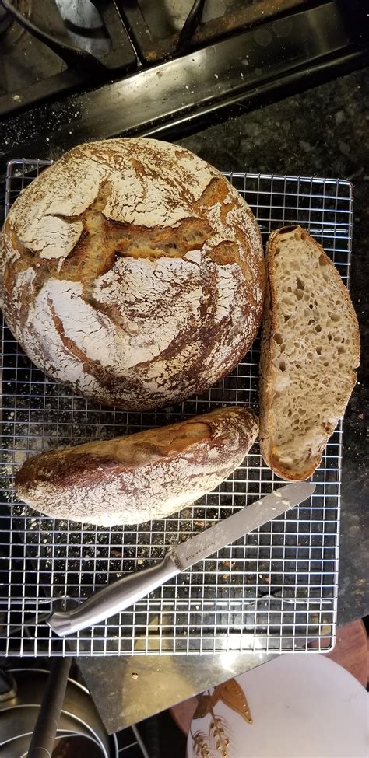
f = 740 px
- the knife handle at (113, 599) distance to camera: 0.642 m
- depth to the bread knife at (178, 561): 0.657 m
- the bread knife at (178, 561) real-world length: 0.264 m
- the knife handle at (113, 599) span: 0.120 m
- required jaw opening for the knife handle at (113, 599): 0.023 m
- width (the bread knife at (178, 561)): 0.023 m
